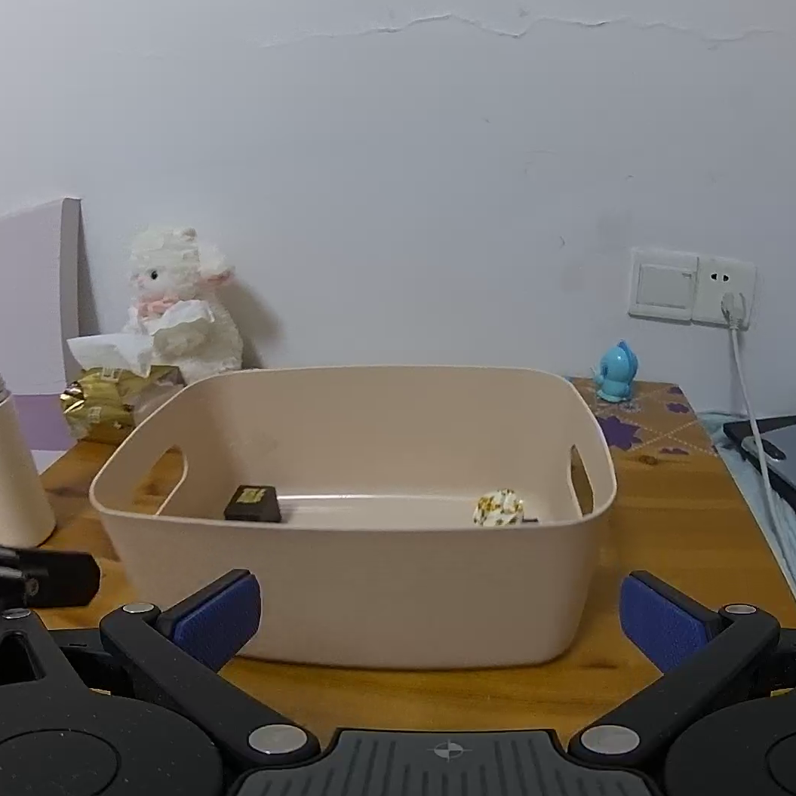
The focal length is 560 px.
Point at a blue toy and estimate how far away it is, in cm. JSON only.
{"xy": [616, 370], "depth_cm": 63.7}
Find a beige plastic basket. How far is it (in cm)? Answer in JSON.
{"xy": [377, 570], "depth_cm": 25.8}
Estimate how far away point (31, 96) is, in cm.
56.5
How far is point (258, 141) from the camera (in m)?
0.613
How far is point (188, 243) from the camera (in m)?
0.606
